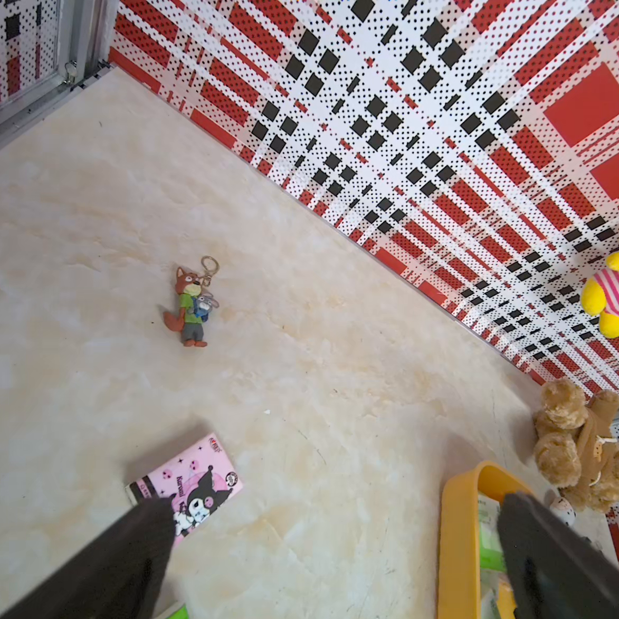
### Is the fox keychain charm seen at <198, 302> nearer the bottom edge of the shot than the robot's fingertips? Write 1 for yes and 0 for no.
0

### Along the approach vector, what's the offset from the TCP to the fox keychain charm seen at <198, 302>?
26.8 cm

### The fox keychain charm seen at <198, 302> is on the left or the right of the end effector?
left

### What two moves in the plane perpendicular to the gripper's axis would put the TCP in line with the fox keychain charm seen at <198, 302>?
left by 14.0 cm, down by 6.8 cm

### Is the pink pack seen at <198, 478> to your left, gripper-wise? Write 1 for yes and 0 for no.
1

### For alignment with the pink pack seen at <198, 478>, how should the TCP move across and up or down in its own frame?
left by 11.1 cm, down by 15.4 cm

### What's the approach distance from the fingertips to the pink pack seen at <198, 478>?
13.8 cm

